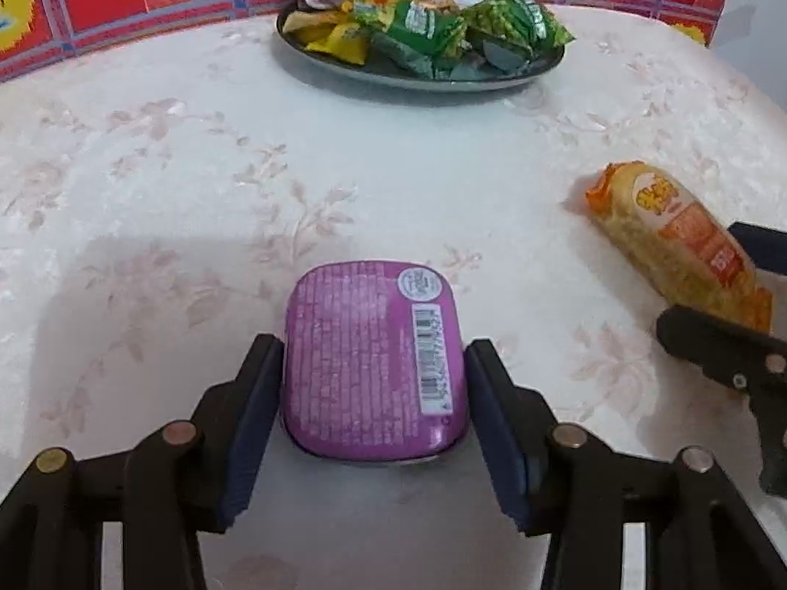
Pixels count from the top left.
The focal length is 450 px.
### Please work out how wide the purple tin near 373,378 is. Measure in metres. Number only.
0.045

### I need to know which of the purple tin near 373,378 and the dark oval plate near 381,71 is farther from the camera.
dark oval plate

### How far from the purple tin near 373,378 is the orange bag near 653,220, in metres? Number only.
0.116

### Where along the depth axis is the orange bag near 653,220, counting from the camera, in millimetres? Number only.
140

